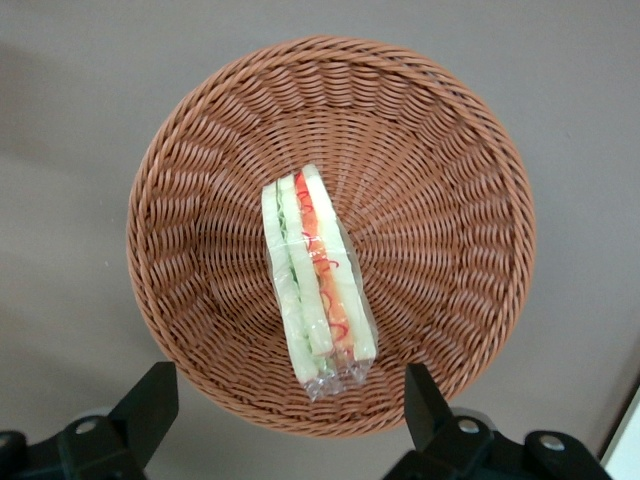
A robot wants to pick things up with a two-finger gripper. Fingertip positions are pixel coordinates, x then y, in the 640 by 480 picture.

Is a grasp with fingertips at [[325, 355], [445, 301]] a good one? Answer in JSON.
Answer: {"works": false, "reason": "finger_hits_object"}

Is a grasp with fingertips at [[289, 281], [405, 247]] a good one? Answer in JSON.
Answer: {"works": false, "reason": "finger_hits_object"}

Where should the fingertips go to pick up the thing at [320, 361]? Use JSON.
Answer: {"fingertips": [[264, 314], [378, 283]]}

